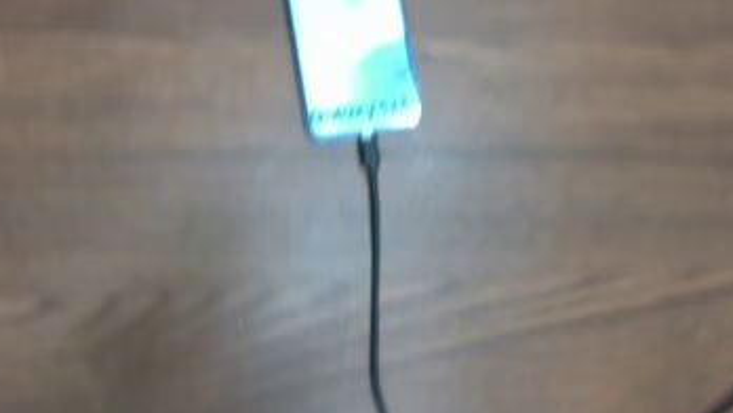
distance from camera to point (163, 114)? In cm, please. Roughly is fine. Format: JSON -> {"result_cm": 44}
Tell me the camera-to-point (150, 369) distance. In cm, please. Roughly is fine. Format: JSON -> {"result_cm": 42}
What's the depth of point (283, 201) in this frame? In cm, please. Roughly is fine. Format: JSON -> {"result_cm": 44}
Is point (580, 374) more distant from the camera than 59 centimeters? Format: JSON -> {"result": false}
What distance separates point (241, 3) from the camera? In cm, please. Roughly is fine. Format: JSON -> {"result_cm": 45}
